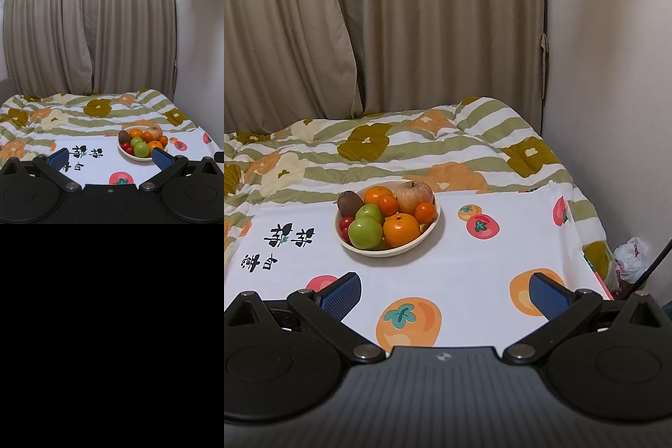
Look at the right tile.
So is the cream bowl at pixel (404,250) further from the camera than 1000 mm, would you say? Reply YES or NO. NO.
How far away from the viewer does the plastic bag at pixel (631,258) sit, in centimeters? 70.1 cm.
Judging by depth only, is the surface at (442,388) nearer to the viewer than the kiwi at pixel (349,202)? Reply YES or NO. YES.
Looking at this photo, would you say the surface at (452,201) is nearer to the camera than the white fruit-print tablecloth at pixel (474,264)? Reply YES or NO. NO.
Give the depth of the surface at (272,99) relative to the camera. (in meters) 1.238 m.
